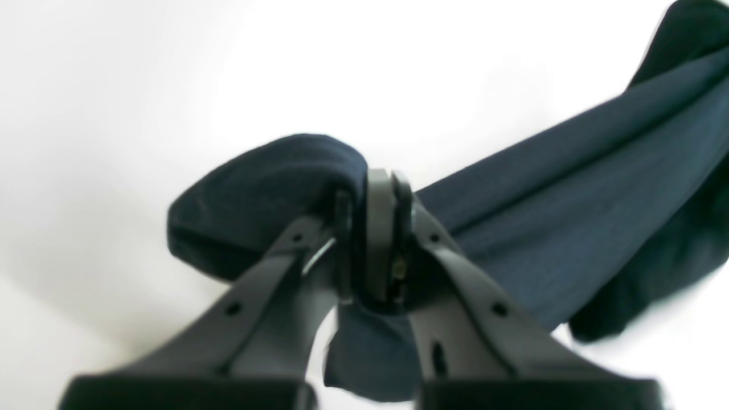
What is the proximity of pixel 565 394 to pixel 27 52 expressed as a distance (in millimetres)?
467

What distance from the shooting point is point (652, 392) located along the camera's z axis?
4.1 cm

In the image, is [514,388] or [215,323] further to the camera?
[215,323]

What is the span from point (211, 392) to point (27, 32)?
438 mm

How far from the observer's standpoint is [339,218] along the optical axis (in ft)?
0.326

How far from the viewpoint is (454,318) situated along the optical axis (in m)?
0.071

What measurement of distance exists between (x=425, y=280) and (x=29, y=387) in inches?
18.61

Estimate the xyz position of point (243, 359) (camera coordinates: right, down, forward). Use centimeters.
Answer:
(-2.3, 2.7, 5.5)

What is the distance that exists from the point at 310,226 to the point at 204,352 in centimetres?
4.8

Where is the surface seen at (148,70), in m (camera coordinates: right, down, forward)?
(-0.222, -0.138, 0.307)

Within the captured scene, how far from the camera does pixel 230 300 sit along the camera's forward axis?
0.068 m

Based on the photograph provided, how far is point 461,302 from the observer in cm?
6.8

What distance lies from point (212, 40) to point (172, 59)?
0.143 feet

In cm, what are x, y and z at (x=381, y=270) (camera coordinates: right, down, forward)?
(0.4, 2.1, 10.5)

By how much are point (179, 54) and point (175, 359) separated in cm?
35.1

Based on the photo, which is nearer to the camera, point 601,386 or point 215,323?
point 601,386

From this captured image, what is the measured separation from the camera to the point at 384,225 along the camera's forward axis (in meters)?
0.102

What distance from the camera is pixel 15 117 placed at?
29.3 cm

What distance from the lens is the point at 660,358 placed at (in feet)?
1.482

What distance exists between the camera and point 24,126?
29.4 centimetres
